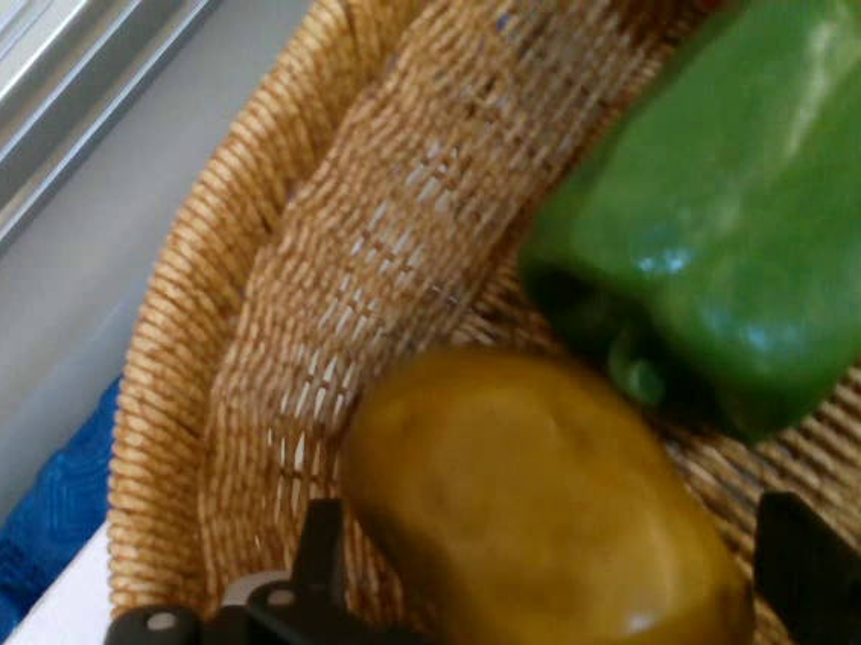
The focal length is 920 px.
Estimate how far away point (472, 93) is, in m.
0.212
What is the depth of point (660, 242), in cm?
16.6
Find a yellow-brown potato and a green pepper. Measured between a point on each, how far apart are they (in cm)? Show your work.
Yellow-brown potato: pixel (521, 498), depth ≈ 17.0 cm
Green pepper: pixel (694, 257), depth ≈ 16.4 cm
Gap across the image ≈ 5.3 cm
Depth gap = 17.0 − 16.4 = 0.6 cm
Distance = √(gap across the image² + depth gap²) = √(5.3² + 0.6²) = 5.3 cm
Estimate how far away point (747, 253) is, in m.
0.163
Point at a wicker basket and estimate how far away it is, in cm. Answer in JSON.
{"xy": [346, 235], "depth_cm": 21.0}
